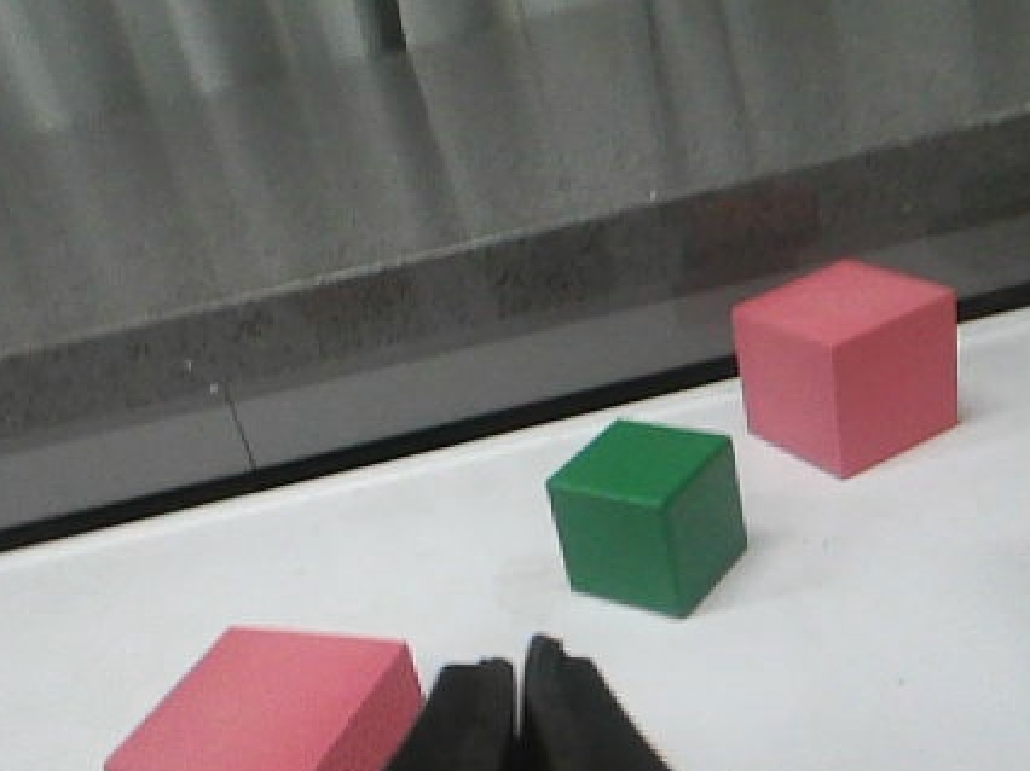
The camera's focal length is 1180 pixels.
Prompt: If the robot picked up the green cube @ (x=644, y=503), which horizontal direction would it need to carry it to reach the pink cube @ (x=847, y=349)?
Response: right

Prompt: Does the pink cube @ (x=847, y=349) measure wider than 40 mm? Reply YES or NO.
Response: YES

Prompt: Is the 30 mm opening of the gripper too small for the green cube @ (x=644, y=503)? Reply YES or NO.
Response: YES

